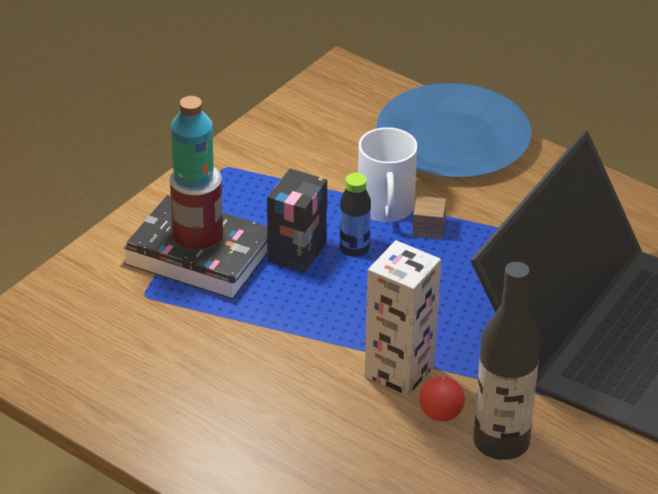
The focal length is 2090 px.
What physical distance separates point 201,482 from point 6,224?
1.594m

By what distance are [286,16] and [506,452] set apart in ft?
7.245

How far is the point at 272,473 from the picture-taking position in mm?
2754

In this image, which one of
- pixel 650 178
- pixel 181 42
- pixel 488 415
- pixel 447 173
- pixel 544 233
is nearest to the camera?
pixel 488 415

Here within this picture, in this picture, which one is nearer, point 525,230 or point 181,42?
point 525,230

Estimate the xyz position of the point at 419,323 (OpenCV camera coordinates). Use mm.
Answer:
(122, 102, 2802)

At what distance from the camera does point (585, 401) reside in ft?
9.333

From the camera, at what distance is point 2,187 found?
14.134 ft

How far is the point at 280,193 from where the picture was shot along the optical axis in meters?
3.006

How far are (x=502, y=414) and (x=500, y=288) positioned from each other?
0.636 ft

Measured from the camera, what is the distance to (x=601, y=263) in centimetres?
300.9

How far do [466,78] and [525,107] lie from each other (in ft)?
0.527

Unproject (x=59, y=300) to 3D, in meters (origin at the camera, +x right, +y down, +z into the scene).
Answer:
(-0.387, 0.078, 3.008)

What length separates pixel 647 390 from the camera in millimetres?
2862

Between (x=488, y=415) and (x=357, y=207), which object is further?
(x=357, y=207)

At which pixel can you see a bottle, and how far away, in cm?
(507,372), 267.3 cm

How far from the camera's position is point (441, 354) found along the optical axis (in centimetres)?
293.0

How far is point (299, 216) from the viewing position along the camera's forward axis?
299.3 centimetres
